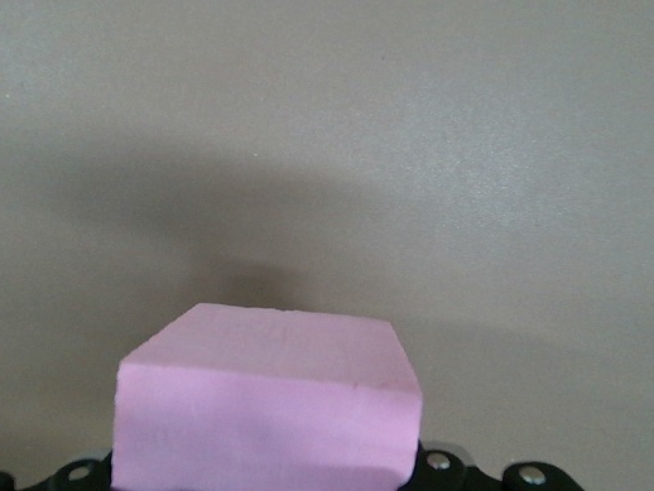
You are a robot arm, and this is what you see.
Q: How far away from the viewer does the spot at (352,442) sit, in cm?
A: ~10.4 cm.
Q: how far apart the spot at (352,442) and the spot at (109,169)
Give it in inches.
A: ~7.7 in.
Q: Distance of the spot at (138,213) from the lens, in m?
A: ~0.243 m.
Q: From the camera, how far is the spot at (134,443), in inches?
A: ~4.1 in.
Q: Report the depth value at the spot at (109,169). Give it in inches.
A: ~9.4 in.
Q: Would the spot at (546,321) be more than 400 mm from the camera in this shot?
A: No.
